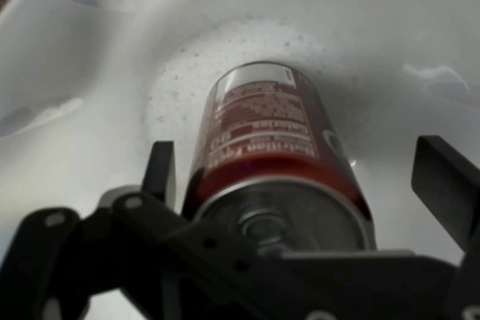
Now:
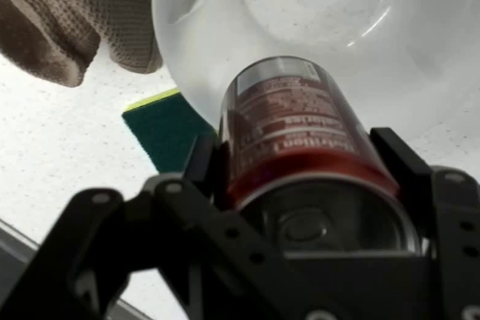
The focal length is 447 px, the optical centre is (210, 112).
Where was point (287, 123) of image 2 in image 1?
moved
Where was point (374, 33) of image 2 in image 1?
hidden
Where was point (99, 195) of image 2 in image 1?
on the gripper
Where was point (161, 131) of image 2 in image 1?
out of view
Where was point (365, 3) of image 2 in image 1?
hidden
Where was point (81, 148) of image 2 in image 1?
out of view
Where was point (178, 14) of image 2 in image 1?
[19, 125]
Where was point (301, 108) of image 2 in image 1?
moved
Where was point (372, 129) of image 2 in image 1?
moved
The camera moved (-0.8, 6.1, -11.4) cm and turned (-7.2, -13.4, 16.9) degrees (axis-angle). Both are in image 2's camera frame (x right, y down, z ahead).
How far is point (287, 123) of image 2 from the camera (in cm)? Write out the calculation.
Match in image 1: it moved, so can't triangulate
Estimated depth: about 13.7 cm
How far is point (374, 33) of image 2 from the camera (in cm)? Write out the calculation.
Match in image 1: hidden, so can't triangulate
Estimated depth: about 32.7 cm
